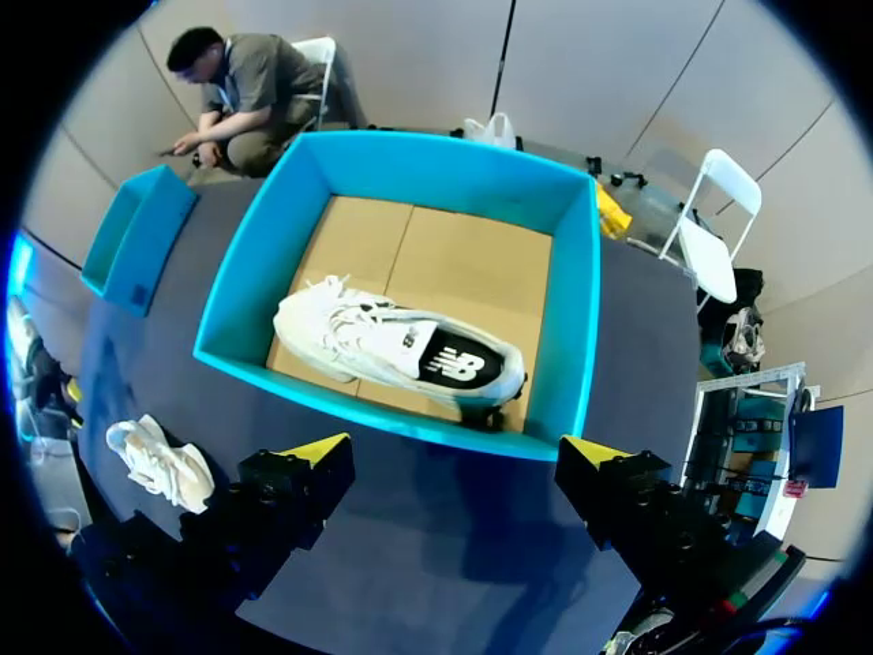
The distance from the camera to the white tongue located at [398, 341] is 24.3 centimeters.
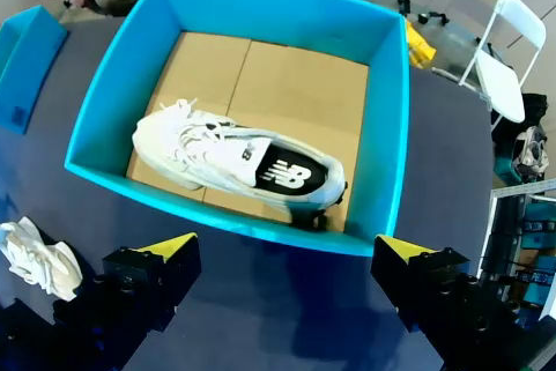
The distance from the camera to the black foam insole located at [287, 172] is 30.6 centimeters.
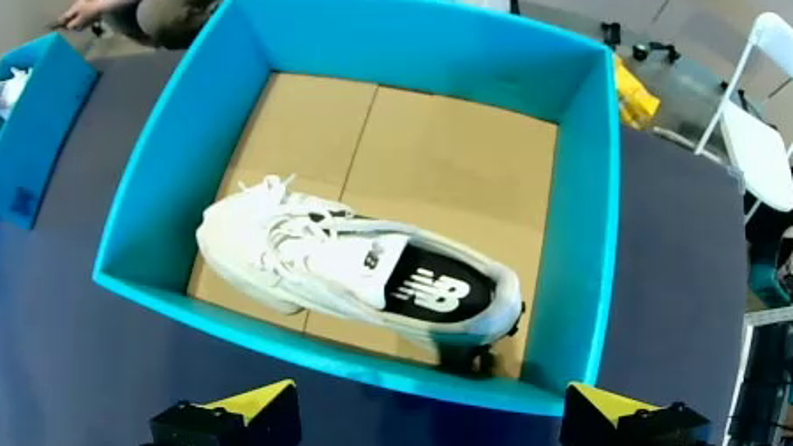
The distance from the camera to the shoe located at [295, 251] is 25.9 centimeters.
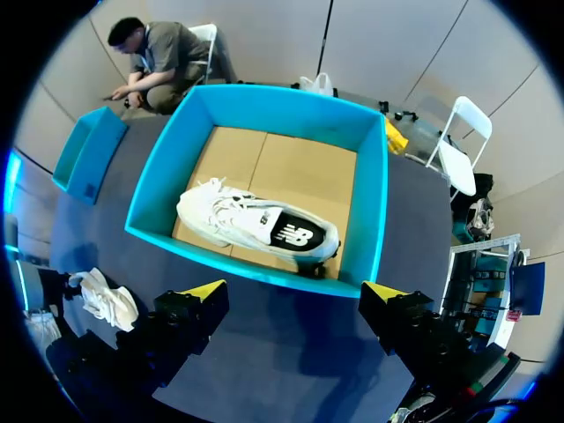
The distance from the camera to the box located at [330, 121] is 32.1 centimeters.
